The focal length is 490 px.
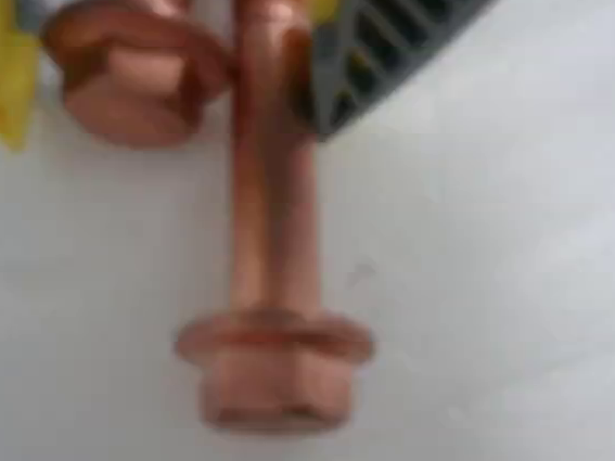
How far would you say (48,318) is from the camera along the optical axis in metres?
0.126

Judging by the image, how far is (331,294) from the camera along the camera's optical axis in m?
0.123

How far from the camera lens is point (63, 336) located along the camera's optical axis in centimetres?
12.7

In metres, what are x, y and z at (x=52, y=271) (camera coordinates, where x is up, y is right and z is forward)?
(-0.010, -0.065, 0.123)

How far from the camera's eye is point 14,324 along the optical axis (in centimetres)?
12.7

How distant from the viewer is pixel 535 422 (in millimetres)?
130

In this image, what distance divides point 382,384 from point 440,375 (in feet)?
0.049

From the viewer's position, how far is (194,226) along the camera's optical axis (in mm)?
120

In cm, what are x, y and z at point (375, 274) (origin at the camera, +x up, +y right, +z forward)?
(-1.1, 1.7, 12.2)

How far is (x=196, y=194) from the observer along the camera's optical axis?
0.118 m

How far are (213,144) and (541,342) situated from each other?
94 millimetres

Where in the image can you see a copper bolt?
(272, 226)

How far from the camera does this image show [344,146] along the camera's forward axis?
116 mm

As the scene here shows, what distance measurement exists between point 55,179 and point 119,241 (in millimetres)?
21
